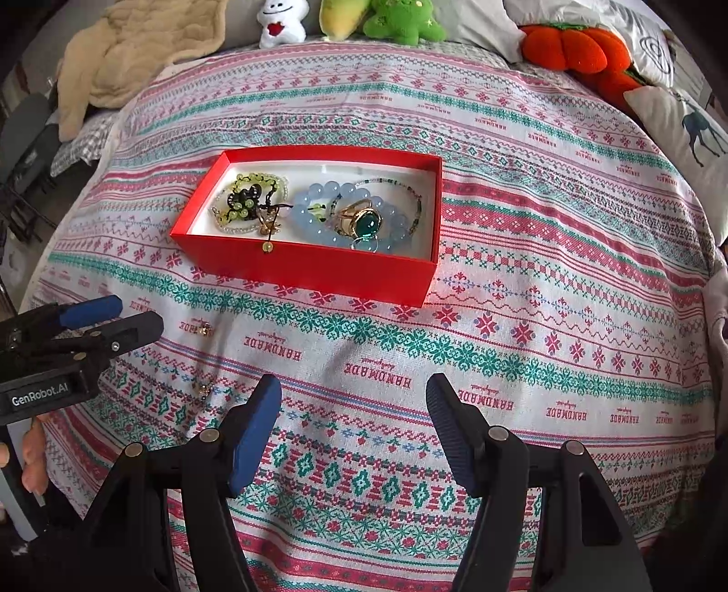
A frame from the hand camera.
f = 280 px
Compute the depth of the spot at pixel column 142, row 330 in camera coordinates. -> The depth is 12.6 centimeters.
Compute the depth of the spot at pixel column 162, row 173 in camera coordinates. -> The depth is 25.8 centimeters.
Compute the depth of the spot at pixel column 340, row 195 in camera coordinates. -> The depth is 18.6 centimeters.
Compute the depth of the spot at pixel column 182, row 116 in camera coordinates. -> The depth is 33.6 centimeters.
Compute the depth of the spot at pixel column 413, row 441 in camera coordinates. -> The depth is 15.4 centimeters.
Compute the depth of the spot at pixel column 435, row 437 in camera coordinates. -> The depth is 15.5 centimeters.
